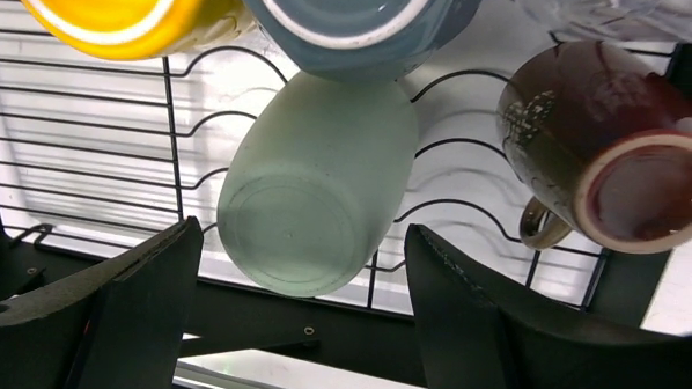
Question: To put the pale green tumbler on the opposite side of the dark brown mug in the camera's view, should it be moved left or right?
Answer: right

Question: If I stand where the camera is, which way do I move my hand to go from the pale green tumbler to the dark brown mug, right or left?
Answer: right

